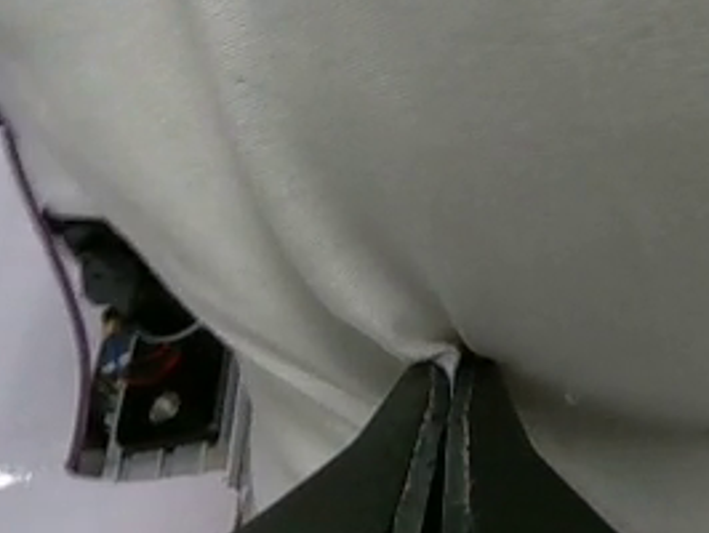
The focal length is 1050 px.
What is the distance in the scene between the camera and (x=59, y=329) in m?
0.773

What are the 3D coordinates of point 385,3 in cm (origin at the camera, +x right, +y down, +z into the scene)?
(0.4, -3.0, 12.0)

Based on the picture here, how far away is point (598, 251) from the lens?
12.4 cm

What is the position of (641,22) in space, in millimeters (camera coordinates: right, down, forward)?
(30, -25, 105)

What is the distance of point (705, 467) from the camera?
148 mm

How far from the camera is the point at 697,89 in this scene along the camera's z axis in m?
0.106

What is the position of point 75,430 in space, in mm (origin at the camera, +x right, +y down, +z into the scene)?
(-178, 106, 708)

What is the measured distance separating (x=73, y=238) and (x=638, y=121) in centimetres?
55.9

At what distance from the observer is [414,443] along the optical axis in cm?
10.7

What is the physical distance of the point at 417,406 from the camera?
0.390ft

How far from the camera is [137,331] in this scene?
0.723 metres

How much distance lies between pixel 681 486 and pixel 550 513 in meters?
0.071

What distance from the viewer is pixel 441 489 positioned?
102 millimetres

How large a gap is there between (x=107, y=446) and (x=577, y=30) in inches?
24.69

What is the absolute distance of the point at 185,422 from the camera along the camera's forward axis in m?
0.679
